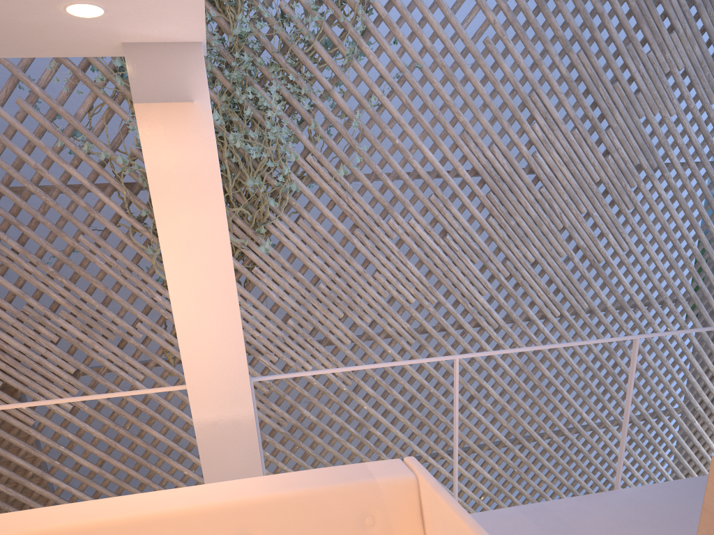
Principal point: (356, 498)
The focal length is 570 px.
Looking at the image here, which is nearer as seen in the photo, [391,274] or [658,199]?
[391,274]

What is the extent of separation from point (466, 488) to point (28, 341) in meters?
2.51

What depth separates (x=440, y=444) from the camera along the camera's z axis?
490 centimetres

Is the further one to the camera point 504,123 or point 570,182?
point 570,182

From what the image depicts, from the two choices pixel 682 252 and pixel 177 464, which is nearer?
pixel 177 464

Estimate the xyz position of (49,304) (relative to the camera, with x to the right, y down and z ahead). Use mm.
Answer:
(-2062, -1300, 3843)

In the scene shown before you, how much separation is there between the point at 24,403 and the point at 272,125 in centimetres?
200

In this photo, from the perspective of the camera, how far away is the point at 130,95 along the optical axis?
7.77ft

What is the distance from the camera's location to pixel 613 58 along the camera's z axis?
2.97 meters

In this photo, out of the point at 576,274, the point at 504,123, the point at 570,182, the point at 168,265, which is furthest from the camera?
the point at 576,274

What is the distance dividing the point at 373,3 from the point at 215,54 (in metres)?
0.75

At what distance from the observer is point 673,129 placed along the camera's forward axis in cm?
322

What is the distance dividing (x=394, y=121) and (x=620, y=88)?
4.19 feet

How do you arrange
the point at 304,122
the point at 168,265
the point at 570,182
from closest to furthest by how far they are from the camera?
the point at 168,265, the point at 304,122, the point at 570,182

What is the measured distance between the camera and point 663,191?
3.34 meters

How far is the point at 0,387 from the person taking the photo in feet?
8.71

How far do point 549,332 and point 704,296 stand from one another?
1.20m

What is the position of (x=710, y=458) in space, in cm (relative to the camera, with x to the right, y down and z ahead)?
(265, -29, 430)

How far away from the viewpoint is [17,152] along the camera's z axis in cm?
231

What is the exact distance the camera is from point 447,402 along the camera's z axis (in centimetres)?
339

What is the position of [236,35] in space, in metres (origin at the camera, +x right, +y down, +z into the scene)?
(-0.51, -1.94, 2.41)

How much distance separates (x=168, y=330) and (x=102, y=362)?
1486 millimetres

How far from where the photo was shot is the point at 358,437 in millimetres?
3279
